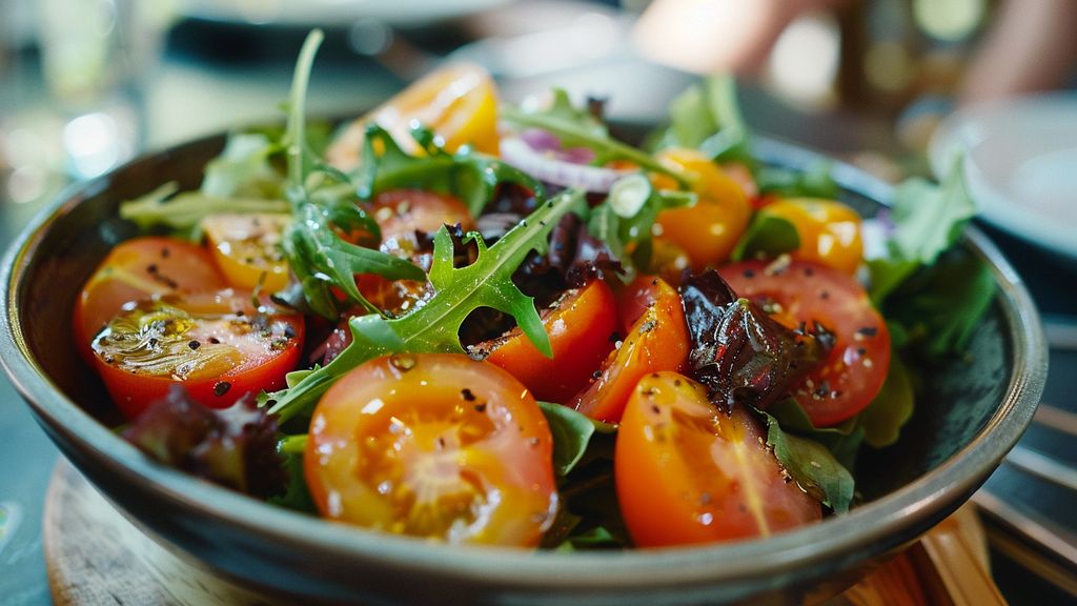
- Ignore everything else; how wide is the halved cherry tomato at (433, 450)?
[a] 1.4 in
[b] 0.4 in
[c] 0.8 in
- a
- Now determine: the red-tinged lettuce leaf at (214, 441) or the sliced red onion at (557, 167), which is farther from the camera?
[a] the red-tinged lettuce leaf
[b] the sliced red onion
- b
